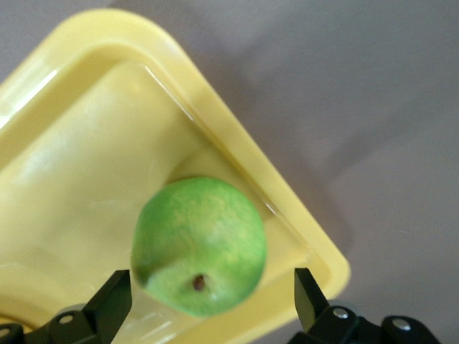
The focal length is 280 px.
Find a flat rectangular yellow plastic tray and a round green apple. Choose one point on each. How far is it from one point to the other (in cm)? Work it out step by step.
Flat rectangular yellow plastic tray: at (87, 143), depth ≈ 17.1 cm
Round green apple: at (199, 245), depth ≈ 14.0 cm
Gap across the image ≈ 9.1 cm
Depth gap = 17.1 − 14.0 = 3.1 cm
Total distance = √(gap across the image² + depth gap²) = √(9.1² + 3.1²) = 9.6 cm
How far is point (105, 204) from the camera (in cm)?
19.7
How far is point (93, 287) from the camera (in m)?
0.240
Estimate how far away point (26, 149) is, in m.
0.166
